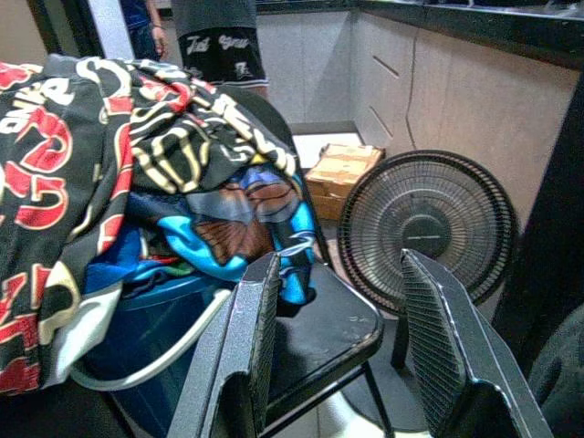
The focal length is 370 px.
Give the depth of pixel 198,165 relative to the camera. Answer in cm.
34.1 cm
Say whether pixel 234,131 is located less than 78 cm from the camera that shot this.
Yes
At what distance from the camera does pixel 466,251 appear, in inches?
28.0 in
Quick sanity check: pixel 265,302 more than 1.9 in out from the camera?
Yes
